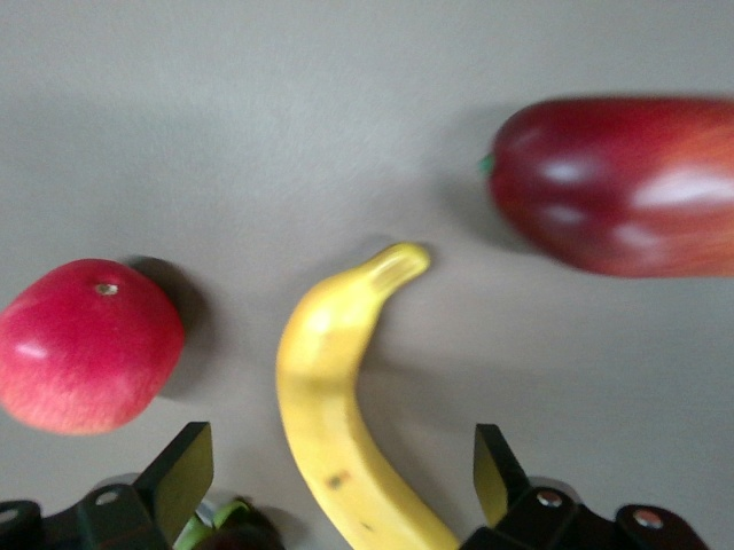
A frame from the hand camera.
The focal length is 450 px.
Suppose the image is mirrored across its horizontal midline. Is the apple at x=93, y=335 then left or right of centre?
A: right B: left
B
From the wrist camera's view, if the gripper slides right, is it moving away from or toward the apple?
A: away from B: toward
A
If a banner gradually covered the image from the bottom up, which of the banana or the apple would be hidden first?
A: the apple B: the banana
B
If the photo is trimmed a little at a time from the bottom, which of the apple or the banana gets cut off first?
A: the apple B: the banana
B
